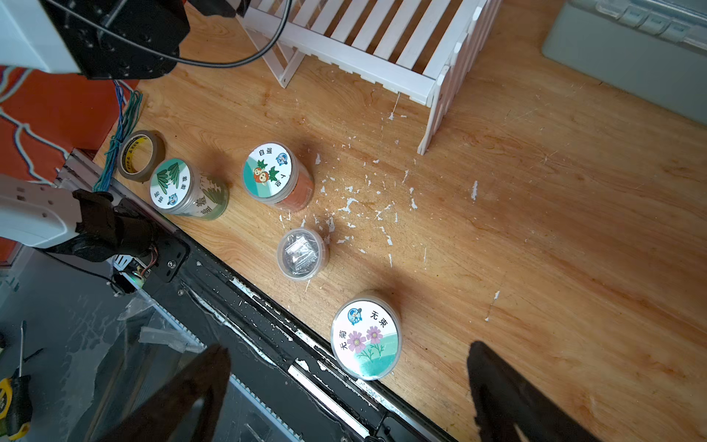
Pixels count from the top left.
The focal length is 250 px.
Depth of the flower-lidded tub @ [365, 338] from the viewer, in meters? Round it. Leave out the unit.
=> 0.28
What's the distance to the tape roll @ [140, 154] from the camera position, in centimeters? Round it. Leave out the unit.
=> 52
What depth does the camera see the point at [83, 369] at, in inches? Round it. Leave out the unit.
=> 18
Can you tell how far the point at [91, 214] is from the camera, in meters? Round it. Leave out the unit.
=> 0.36
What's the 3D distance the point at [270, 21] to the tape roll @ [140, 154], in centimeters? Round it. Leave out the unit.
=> 40
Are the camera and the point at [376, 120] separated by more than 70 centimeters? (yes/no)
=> no
